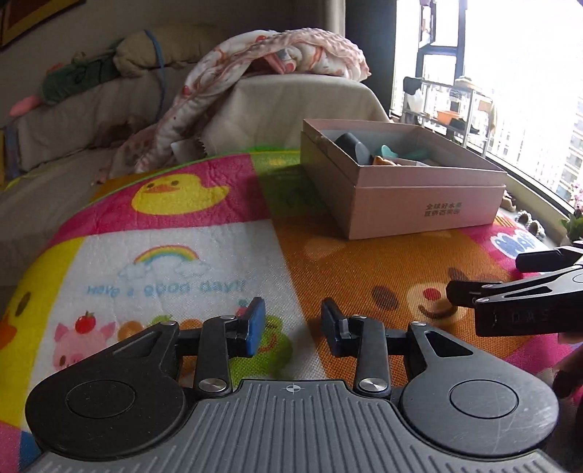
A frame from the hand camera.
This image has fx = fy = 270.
less depth (the pink cardboard box located at column 419, row 204 vs the spot at column 158, row 111): pink cardboard box located at column 419, row 204
true distance the spot at column 387, row 167 to the pink cardboard box located at column 419, row 204 (centimetres): 5
the spot at column 219, row 335 camera distance (centimetres): 8
sensor-to-spot at column 255, row 54 distance (centimetres): 39
closest between the spot at column 263, row 341 and the spot at column 387, row 167: spot at column 263, row 341
the spot at column 321, row 64 depth (from camera) (centimetres): 45
the spot at column 117, row 221 camera distance (centimetres): 25
